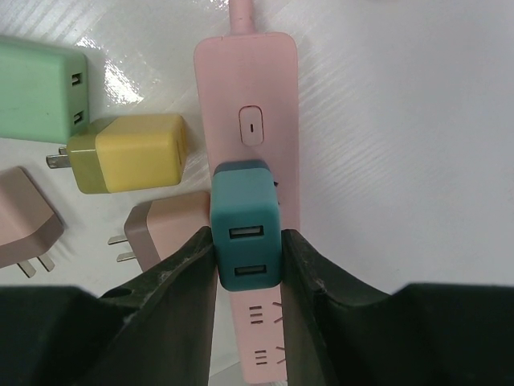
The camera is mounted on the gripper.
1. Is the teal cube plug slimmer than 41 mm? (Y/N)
Y
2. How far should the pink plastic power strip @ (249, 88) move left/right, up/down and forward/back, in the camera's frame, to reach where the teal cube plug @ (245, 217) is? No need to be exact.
left 1 mm, then down 52 mm, then back 20 mm
